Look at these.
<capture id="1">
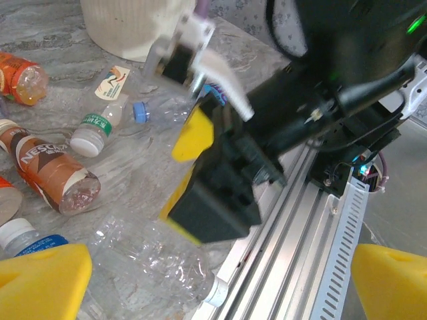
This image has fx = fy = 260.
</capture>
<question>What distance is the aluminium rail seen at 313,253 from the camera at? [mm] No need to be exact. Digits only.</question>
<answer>390</answer>
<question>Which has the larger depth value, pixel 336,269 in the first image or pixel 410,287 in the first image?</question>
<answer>pixel 336,269 in the first image</answer>
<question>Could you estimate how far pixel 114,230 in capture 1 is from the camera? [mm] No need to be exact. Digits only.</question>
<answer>331</answer>
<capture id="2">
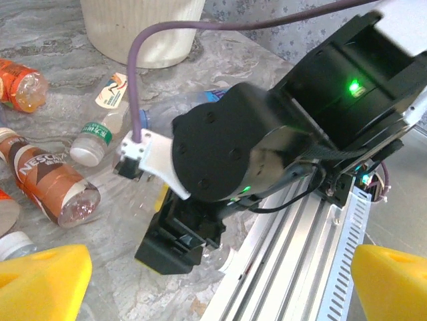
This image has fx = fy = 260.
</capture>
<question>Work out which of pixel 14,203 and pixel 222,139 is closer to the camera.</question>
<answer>pixel 222,139</answer>
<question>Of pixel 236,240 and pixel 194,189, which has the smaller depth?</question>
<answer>pixel 194,189</answer>
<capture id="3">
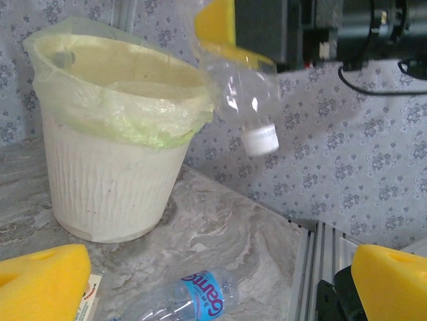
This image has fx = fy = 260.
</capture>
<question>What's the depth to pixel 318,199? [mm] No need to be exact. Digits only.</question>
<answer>723</answer>
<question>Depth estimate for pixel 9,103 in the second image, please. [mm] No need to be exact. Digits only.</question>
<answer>363</answer>
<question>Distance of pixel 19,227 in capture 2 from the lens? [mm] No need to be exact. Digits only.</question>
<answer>304</answer>
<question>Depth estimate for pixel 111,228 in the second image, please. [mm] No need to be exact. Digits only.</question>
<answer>332</answer>
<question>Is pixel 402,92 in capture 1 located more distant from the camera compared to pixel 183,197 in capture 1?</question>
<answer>yes</answer>
